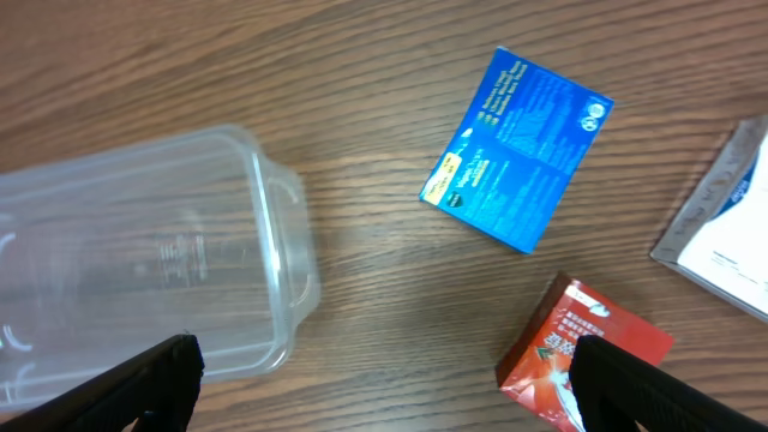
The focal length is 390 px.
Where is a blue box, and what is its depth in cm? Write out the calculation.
Position in the image: (534, 119)
Edges: (475, 227), (556, 74)
Size in pixels = √((556 − 475)² + (227 − 74)²) = 173 px
Physical size ≈ 11.2 cm
Distance = focal length × physical size / size in pixels = 390 × 11.2 / 173 = 25.2 cm
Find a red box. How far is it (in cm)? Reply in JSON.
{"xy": [574, 312], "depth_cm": 24.3}
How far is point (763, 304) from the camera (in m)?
0.22
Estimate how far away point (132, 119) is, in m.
0.33
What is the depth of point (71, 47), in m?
0.34
